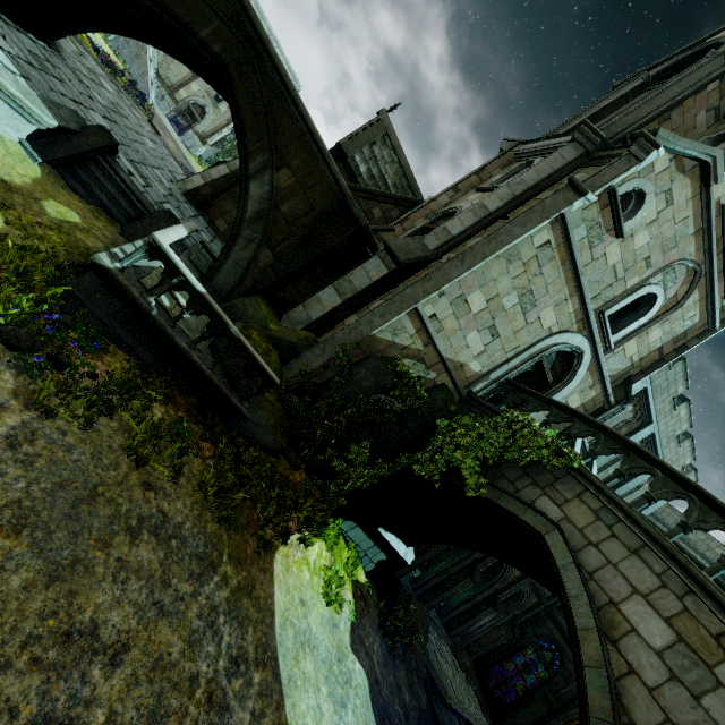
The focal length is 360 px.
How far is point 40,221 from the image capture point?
670 cm

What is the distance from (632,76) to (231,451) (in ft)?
67.0

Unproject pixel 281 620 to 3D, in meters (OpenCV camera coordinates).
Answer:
(-1.50, 4.76, 6.69)

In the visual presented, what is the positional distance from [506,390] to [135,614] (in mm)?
9796

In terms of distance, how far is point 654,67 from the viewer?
47.3 feet

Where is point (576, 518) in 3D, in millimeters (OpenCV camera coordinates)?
(4153, 3030, 7051)

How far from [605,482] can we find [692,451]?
18047 mm

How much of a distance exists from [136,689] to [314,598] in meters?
4.71

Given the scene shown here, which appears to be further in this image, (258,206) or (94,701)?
(258,206)

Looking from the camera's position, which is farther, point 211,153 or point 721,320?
point 211,153

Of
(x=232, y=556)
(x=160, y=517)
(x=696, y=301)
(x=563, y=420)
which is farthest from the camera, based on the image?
(x=696, y=301)

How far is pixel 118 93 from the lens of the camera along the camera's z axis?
1552 centimetres

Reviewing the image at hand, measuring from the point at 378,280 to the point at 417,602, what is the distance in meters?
14.1

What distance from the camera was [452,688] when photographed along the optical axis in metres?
14.8

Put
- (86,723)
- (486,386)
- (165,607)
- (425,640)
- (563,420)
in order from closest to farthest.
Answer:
(86,723), (165,607), (563,420), (486,386), (425,640)

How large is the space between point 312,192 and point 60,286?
651 centimetres

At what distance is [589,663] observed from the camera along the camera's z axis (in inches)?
212

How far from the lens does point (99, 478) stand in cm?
501

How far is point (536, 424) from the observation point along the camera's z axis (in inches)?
344

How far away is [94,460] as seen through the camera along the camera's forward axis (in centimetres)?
510

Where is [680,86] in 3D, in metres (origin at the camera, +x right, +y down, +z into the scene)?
(10.12, -8.79, 11.55)

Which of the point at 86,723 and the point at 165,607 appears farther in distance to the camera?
the point at 165,607

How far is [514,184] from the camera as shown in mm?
11383
